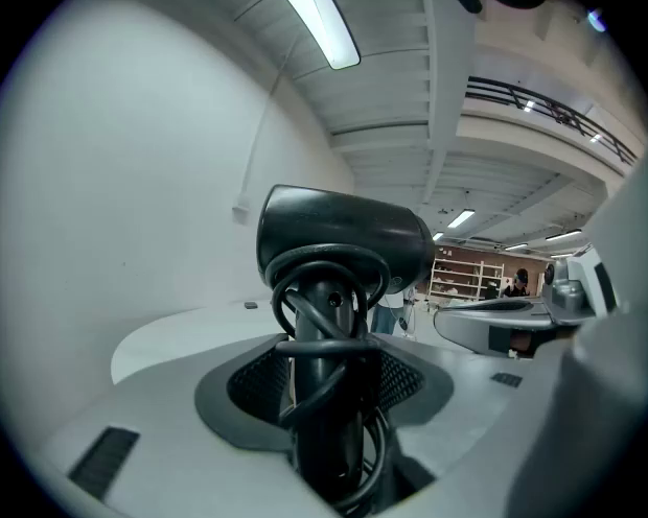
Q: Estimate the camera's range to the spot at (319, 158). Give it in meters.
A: About 1.479 meters.
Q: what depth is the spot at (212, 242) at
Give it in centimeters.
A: About 71.1 centimeters.
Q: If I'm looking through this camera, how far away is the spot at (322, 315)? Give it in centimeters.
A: About 9.2 centimeters.
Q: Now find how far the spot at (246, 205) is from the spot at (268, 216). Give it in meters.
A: About 0.885 meters.
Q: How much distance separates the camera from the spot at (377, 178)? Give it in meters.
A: About 2.426 meters.
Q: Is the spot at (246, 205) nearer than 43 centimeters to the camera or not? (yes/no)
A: No.
